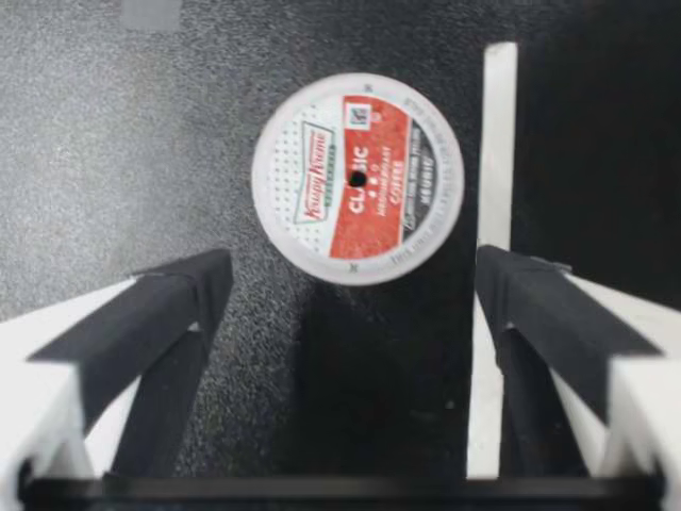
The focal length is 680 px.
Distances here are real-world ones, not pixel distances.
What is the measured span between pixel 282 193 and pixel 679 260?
0.117 m

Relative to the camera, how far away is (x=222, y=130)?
202 mm

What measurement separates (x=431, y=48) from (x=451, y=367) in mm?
94

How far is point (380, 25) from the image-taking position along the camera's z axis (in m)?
0.201

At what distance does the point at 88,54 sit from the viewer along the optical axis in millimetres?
204

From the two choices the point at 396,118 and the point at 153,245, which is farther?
the point at 153,245

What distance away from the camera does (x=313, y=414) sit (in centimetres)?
19.5

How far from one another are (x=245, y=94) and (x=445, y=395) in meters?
0.106

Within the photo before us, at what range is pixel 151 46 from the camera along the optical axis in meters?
0.204

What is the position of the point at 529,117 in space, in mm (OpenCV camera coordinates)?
(56, -43, 198)

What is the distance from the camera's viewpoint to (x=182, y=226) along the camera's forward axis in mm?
200

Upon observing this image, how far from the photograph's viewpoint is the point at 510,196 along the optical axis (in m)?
0.196

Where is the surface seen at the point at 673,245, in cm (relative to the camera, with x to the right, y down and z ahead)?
(9.6, -0.6, 19.4)

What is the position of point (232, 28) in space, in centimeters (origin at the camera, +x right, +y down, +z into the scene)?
(-3.1, -7.1, 20.3)

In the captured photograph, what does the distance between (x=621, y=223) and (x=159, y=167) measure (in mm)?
136

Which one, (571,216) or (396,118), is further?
(571,216)

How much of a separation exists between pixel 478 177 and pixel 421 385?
0.063 meters

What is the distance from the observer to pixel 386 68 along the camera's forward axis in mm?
201

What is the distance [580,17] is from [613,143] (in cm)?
3.9

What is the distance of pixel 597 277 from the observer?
0.638 ft
